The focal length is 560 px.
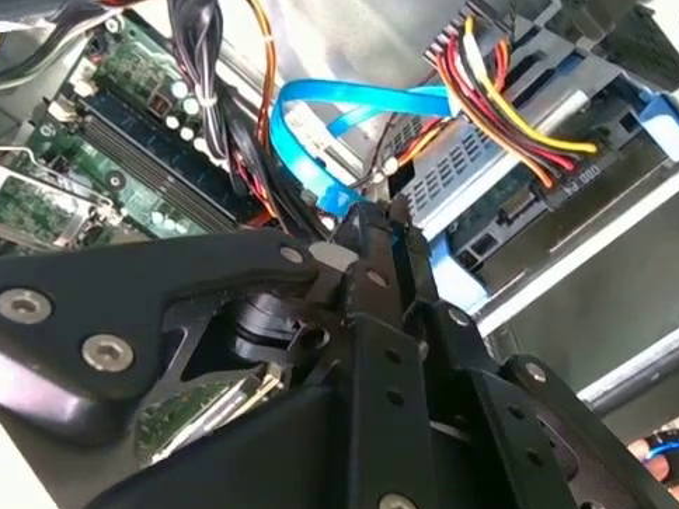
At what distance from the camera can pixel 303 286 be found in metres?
0.111

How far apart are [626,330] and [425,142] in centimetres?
11.5

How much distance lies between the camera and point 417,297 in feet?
0.423

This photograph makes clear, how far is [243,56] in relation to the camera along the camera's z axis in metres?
0.297

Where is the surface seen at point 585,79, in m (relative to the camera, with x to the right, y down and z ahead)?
(0.076, -0.054, 0.171)

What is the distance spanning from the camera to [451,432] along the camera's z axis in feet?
0.299

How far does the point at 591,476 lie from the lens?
0.319 ft

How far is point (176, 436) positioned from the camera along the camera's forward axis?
0.329m

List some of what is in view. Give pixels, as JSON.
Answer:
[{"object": "light-blue wire", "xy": [295, 154]}]

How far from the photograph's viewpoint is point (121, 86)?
0.971 feet

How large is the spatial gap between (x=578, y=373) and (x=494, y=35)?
0.473 ft

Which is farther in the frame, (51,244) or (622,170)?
(51,244)

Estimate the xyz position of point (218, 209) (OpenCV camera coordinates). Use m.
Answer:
(-0.065, -0.024, 0.302)

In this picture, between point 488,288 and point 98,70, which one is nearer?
point 488,288

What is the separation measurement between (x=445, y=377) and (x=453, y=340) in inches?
0.45

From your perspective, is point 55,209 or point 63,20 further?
point 55,209

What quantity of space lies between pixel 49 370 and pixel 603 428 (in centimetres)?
9.8

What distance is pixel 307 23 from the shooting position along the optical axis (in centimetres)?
29.3
